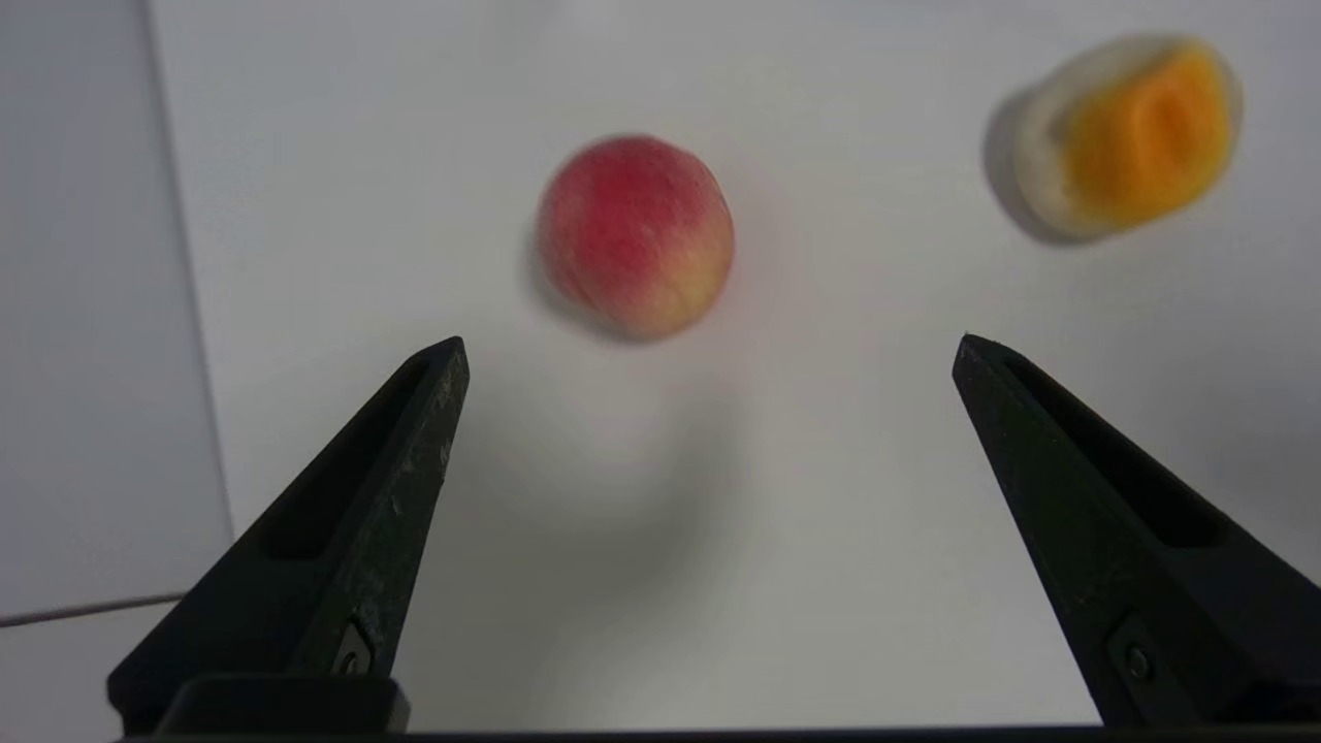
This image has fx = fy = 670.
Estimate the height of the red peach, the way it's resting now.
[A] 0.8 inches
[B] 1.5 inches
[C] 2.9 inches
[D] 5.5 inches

C

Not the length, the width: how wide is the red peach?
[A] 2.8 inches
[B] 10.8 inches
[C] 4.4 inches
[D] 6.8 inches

A

